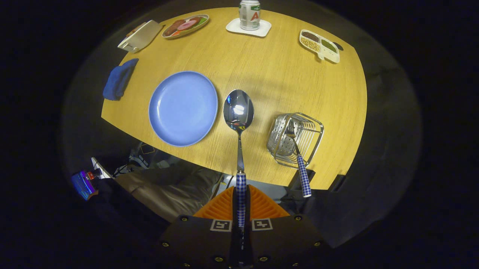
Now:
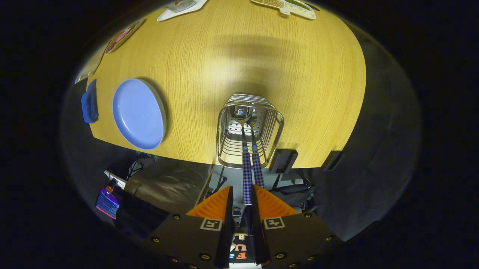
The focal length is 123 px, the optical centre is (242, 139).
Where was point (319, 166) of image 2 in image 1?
[327, 187]
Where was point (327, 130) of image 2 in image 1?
[336, 154]
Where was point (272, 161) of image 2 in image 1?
[292, 180]
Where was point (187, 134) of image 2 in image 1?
[226, 141]
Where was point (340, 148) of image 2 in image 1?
[344, 173]
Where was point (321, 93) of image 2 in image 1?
[334, 125]
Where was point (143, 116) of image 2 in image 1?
[185, 113]
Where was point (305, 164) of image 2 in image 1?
[317, 185]
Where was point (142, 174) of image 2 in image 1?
[144, 176]
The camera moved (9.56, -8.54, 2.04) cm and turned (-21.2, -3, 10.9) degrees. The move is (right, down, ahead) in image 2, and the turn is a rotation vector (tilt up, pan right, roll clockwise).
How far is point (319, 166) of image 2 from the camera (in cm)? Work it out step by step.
In image 1: (327, 187)
Lens distortion: too large to triangulate
Estimated depth: about 32.9 cm
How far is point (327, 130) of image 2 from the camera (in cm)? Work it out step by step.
In image 1: (336, 154)
Lens distortion: too large to triangulate
Estimated depth: about 25.2 cm
